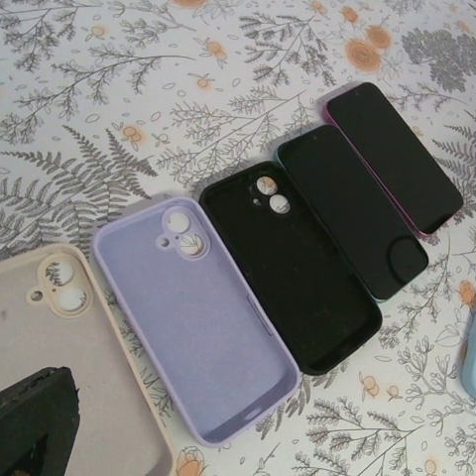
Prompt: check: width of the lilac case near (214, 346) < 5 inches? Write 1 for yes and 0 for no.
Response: 1

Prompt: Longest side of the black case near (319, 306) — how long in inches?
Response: 6.0 inches

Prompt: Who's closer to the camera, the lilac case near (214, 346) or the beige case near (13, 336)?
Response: The beige case

